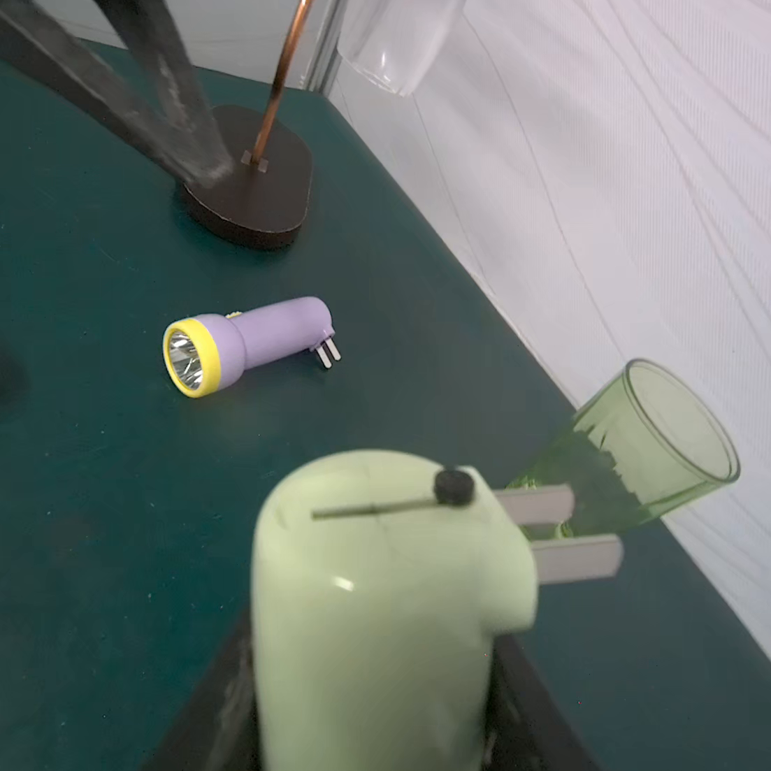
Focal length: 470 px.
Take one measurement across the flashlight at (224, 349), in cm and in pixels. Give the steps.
Physical span ≈ 12.3 cm
Opposite edges: (166, 363), (332, 326)
Apparent span = √((332 − 166)² + (363 − 326)²) = 170 px
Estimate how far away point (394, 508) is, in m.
0.07
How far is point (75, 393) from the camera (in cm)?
27.6
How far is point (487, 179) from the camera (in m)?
0.57
